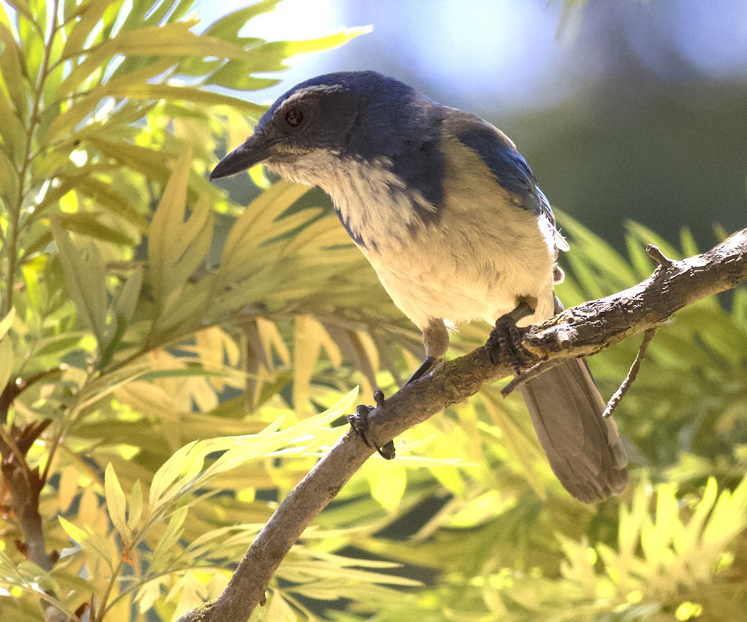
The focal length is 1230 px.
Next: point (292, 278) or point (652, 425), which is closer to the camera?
point (292, 278)

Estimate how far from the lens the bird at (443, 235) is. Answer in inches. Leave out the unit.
21.1

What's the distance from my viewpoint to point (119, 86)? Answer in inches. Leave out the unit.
21.9

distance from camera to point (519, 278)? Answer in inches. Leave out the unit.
22.1

